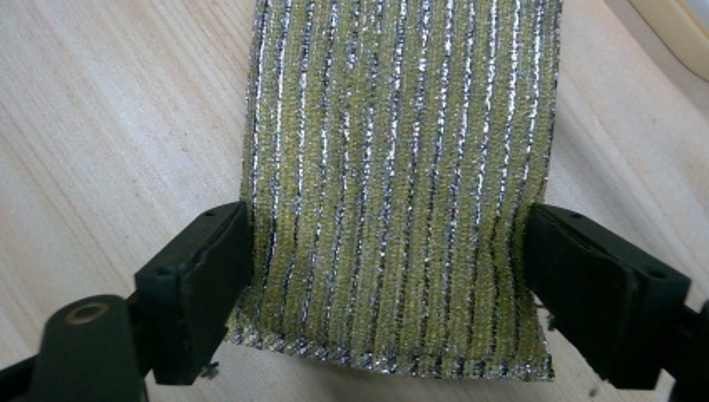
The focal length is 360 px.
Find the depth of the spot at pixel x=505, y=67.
91 mm
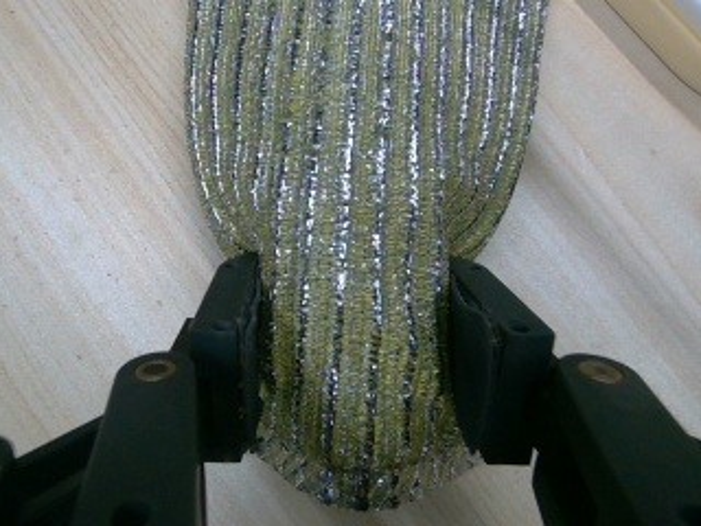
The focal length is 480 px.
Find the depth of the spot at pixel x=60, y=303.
114 mm
